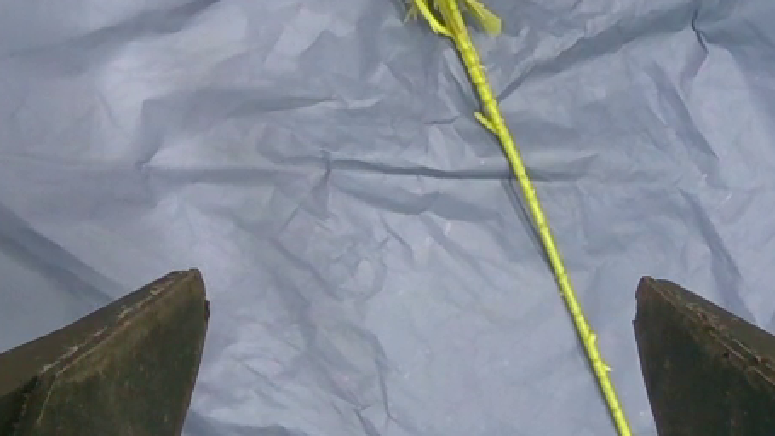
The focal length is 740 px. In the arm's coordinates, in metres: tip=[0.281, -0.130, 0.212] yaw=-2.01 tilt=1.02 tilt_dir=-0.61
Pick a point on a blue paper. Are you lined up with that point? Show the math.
Blue paper: pixel (137, 99)
Going straight down, the gripper lands at: (308, 285)
Offset right in the picture ≈ -0.077 m
Offset up in the picture ≈ 0.081 m
Picture right, in the arm's axes = (cos(yaw), sin(yaw)) = (cos(-2.01), sin(-2.01)) = (-0.425, -0.905)
Picture up, in the arm's axes = (-sin(yaw), cos(yaw)) = (0.905, -0.425)
Move = offset right × picture right + offset up × picture up = -0.077 × (-0.425, -0.905) + 0.081 × (0.905, -0.425) = (0.106, 0.035) m
Target = tip + move = (0.281, -0.130) + (0.106, 0.035) = (0.387, -0.095) m
Length of the move = √(0.106² + 0.035²) = 0.112 m
Lined up (within 0.02 m)? 0.112 ≥ 0.02, so no
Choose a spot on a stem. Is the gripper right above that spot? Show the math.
Stem: pixel (448, 5)
Going straight down, the gripper lands at: (308, 285)
Offset right in the picture ≈ 0.062 m
Offset up in the picture ≈ 0.132 m
Picture right, in the arm's axes = (cos(yaw), sin(yaw)) = (cos(-2.01), sin(-2.01)) = (-0.425, -0.905)
Picture up, in the arm's axes = (-sin(yaw), cos(yaw)) = (0.905, -0.425)
Move = offset right × picture right + offset up × picture up = 0.062 × (-0.425, -0.905) + 0.132 × (0.905, -0.425) = (0.093, -0.112) m
Target = tip + move = (0.281, -0.130) + (0.093, -0.112) = (0.374, -0.242) m
Length of the move = √(0.093² + (-0.112)²) = 0.146 m
Lined up (within 0.02 m)? 0.146 ≥ 0.02, so no
